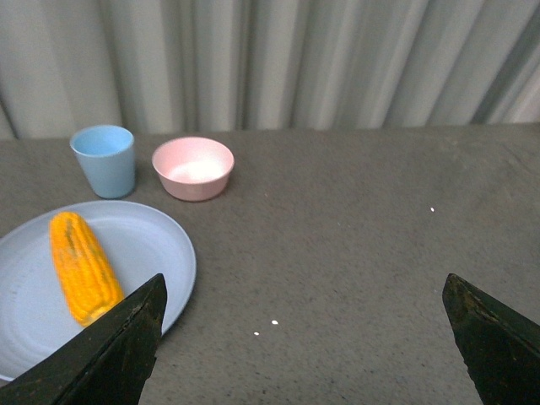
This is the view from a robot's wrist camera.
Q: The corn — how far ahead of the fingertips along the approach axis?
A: approximately 0.162 m
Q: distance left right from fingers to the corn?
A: left by 0.181 m
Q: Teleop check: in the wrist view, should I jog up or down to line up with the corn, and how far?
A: down by 0.152 m
